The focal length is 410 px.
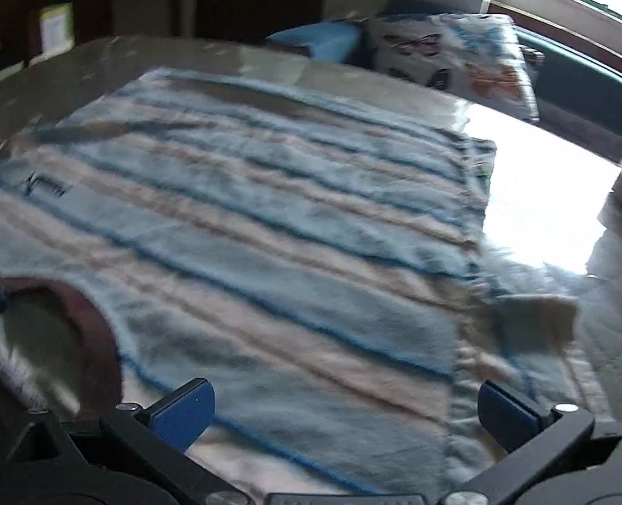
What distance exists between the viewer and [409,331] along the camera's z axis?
0.204 m

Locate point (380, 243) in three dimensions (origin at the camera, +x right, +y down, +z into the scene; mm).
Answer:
(44, -6, 262)

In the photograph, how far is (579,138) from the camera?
1.483 metres

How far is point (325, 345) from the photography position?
0.194 metres

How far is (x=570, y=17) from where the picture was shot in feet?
5.686

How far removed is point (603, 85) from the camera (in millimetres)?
1341

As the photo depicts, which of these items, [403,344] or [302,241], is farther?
[302,241]

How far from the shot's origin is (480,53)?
1.340 metres

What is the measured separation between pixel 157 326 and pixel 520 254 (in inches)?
9.77

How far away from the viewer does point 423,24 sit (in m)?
1.414

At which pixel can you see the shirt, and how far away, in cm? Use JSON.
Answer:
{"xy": [247, 255], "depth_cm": 24.2}

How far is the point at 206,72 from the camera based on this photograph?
1.700 feet

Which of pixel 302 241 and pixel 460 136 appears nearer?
pixel 302 241

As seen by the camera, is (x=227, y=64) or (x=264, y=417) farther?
(x=227, y=64)

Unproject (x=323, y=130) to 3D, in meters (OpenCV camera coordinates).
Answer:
(0.011, -0.120, 0.390)

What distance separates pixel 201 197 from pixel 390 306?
0.515ft

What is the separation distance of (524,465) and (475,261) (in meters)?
0.218

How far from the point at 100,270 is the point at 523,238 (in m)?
0.300
